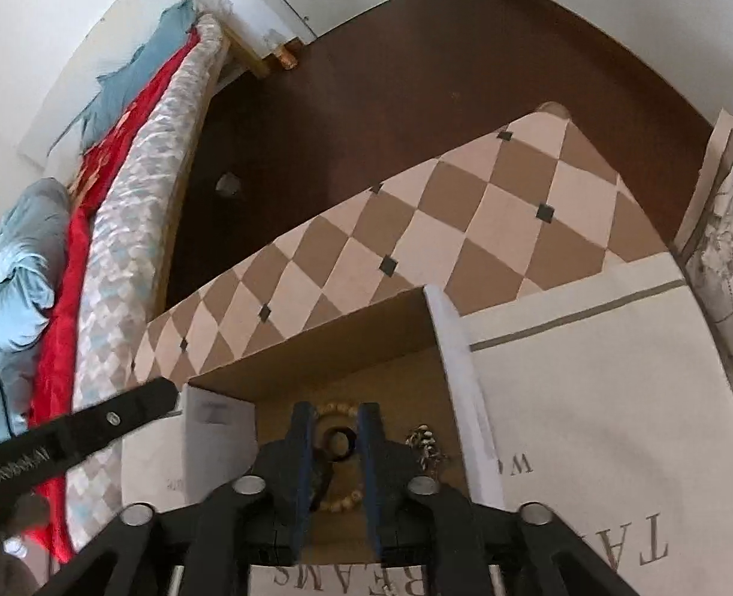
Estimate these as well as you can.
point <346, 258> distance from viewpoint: 29.7 cm
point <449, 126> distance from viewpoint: 92.9 cm
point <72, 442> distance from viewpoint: 8.8 cm
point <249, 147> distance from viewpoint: 140.9 cm
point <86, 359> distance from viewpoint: 46.2 cm
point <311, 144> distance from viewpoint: 119.3 cm
